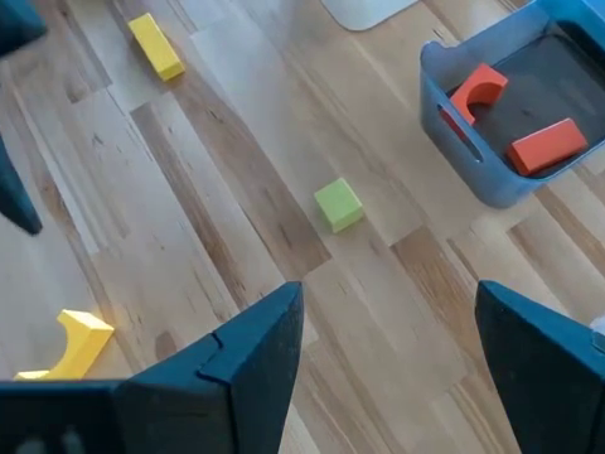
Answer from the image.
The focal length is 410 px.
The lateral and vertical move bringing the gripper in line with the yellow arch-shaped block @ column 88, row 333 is 0.21 meters left and 0.13 meters down.
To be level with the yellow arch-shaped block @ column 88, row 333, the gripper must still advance 0.16 meters.
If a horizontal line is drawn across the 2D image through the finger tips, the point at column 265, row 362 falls below it.
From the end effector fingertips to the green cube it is 0.23 meters.
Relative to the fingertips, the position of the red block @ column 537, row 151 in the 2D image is higher.
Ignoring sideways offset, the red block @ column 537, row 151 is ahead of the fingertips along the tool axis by 0.26 meters.
